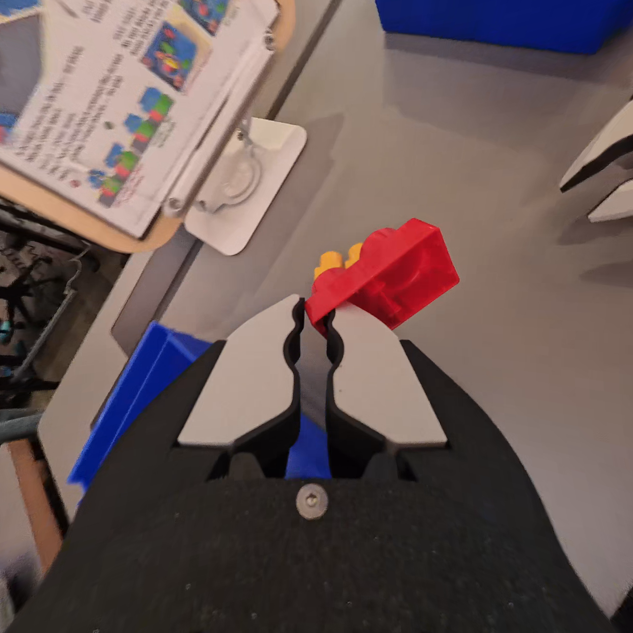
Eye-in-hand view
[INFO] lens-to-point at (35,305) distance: 2268 mm
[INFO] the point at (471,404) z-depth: 72 mm
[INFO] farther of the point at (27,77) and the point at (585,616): the point at (27,77)
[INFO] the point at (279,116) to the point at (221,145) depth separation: 147 mm
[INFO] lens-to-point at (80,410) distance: 504 mm
